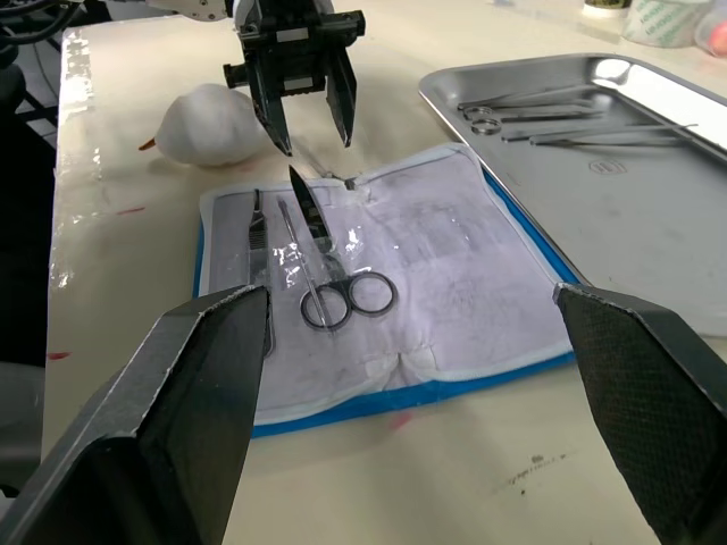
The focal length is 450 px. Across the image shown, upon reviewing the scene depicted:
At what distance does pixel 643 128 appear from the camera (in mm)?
353

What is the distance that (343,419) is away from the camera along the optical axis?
0.167 metres

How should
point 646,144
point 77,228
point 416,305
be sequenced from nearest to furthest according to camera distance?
point 416,305
point 77,228
point 646,144

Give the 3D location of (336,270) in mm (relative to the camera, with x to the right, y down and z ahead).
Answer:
(-13, 0, 224)

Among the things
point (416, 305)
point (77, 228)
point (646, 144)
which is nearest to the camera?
point (416, 305)

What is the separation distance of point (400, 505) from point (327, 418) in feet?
0.130

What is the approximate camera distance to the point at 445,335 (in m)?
0.191

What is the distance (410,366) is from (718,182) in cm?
27.4

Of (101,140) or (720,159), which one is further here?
(101,140)

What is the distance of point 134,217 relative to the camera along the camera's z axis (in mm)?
285

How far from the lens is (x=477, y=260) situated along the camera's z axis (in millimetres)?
224

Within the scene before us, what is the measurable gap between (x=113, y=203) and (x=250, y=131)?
105mm

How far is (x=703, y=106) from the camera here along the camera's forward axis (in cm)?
32.8

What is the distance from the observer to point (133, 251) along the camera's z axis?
0.846 ft

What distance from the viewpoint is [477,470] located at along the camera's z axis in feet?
0.510

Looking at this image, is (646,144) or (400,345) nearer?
(400,345)

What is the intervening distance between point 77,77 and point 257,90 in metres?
0.348

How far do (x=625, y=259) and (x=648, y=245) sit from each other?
0.84 inches

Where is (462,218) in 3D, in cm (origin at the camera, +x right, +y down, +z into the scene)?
(5.6, -2.9, 24.9)

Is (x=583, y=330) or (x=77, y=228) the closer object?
(x=583, y=330)

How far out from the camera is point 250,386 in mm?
88

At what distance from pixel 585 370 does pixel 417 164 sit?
0.227 metres

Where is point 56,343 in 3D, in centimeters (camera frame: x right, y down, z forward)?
(-14.5, 3.5, 20.8)
